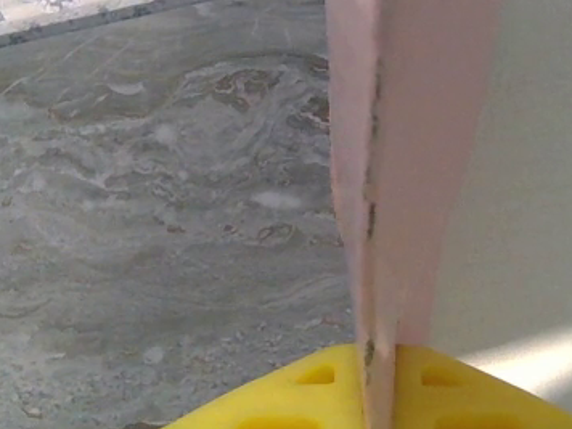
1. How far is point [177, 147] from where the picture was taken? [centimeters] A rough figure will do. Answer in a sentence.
It's 45 cm away.
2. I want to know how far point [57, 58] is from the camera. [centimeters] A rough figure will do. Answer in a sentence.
It's roughly 55 cm from the lens.
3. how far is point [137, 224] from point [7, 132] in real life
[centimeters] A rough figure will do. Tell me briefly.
Around 16 cm, point to point.
